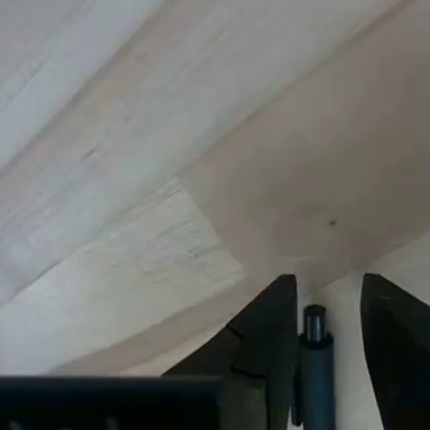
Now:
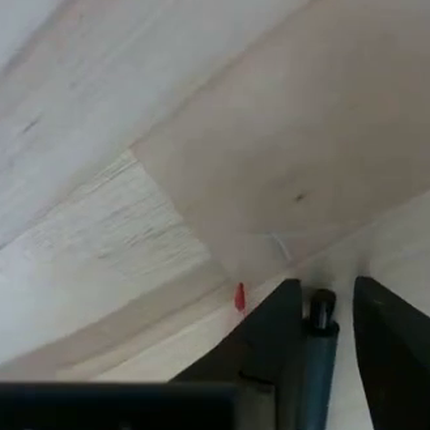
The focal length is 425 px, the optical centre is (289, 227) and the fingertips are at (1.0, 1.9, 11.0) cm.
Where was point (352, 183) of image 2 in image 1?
[377, 215]
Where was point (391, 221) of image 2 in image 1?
[416, 248]
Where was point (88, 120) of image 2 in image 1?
[141, 152]
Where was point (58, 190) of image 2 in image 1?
[111, 211]
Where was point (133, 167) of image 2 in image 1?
[179, 193]
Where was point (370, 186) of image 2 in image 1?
[393, 218]
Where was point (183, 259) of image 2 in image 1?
[221, 277]
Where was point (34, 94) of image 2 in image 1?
[95, 128]
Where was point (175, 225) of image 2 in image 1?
[215, 246]
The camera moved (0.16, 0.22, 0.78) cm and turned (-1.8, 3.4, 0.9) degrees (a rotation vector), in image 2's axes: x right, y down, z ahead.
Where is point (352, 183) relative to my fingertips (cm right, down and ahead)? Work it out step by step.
In image 1: (377, 215)
Lens distortion: small, but the point shifts too little to triangulate reliably
Depth ≈ 9.3 cm
Right of the camera = (x − centre x) × depth / focal length = (352 − 289) × 9.3 / 425 = 1.4 cm
Down from the camera = (y − centre y) × depth / focal length = (183 − 227) × 9.3 / 425 = -1.0 cm
Offset = (right, down, depth) − fingertips = (1.4, -1.0, 9.3) − (1.0, 1.9, 11.0) = (0.4, -2.9, -1.7) cm
Between the fingers? no
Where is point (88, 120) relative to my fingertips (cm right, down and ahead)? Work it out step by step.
In image 1: (141, 152)
Lens distortion: small
With the camera's turn undone = (141, 152) rotated by (1.8, -3.4, -0.9) degrees = (110, 139)
Parallax in x = 110 − 88 = 22 px
Pixels from centre = 110 − 289 = -179 px
Depth = (focal length × move right − pixels from centre × move ahead) / parallax = (425 × 0.16 − (-179) × 0.78) / 22 = (68 − (-139.62)) / 22 = 207.62 / 22 = 9.4 cm
Right of the camera = (x − centre x) × depth / focal length = (88 − 289) × 9.4 / 425 = -4.4 cm
Down from the camera = (y − centre y) × depth / focal length = (120 − 227) × 9.4 / 425 = -2.4 cm
Offset = (right, down, depth) − fingertips = (-4.4, -2.4, 9.4) − (1.0, 1.9, 11.0) = (-5.4, -4.3, -1.6) cm
Between the fingers? no
